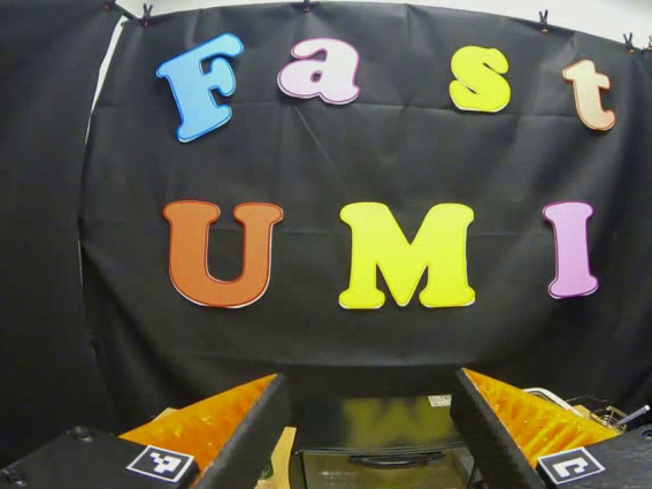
**Question:** From where this photo was taken, how far away is point column 466, row 234?
**Answer:** 34.3 inches

**Question:** From where this photo was taken, how far away is the black electric oven located at column 383, row 464?
**Answer:** 16.1 inches

**Question:** From where this photo was taken, how far away is point column 559, row 5?
**Answer:** 34.6 inches

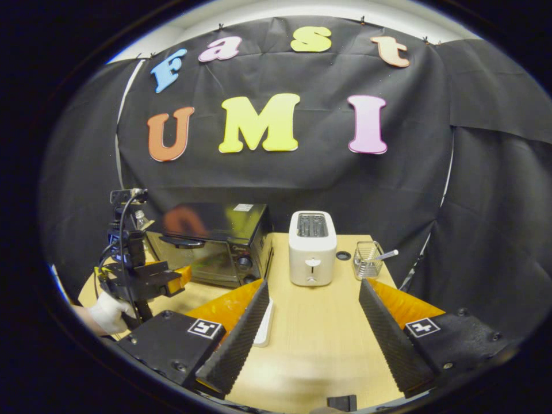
**Question:** From where this photo was taken, how far away is the toaster located at column 311, row 247?
**Answer:** 15.2 inches

**Question:** From where this photo was taken, how far away is the counter located at column 316, row 322?
**Answer:** 12.8 inches

**Question:** From where this photo was taken, how far away is point column 268, row 255?
**Answer:** 20.3 inches

